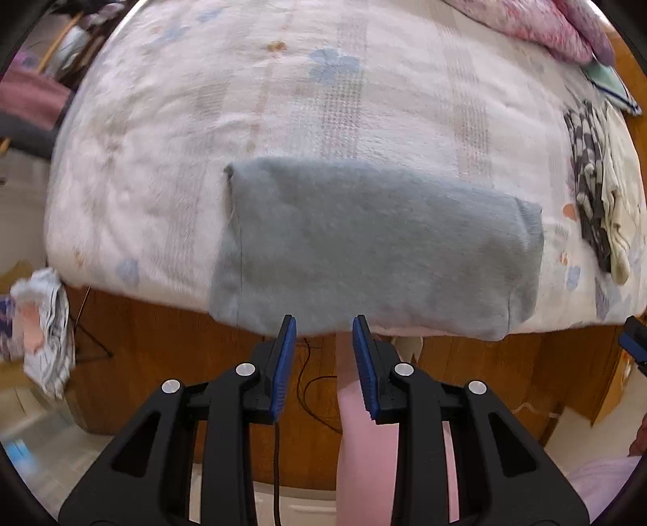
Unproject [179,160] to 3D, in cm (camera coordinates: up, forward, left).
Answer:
(14.9, 30.1, 21.4)

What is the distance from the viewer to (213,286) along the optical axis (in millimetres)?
297

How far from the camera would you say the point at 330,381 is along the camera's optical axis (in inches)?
36.08

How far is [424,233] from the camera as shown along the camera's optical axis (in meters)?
0.289

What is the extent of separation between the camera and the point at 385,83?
29.1 cm

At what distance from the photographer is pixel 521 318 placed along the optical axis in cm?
29.3

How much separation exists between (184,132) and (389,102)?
1.007 ft

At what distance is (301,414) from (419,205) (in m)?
0.985

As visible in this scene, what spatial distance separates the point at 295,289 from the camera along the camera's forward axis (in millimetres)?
293

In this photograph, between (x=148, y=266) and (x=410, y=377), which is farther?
(x=148, y=266)

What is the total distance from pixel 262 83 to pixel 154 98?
21.7cm

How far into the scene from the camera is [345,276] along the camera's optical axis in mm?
294

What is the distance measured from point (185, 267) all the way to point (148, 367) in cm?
107.5

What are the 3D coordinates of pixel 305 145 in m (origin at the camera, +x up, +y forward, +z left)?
(0.147, 0.295, 0.024)

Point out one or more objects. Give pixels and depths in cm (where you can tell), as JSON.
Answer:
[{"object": "wooden floor", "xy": [162, 364], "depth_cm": 93.2}, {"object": "crumpled patterned cloth", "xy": [45, 332]}]

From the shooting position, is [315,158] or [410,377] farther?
[315,158]

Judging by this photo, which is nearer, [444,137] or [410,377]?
[410,377]

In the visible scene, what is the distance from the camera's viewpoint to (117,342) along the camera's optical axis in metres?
0.943
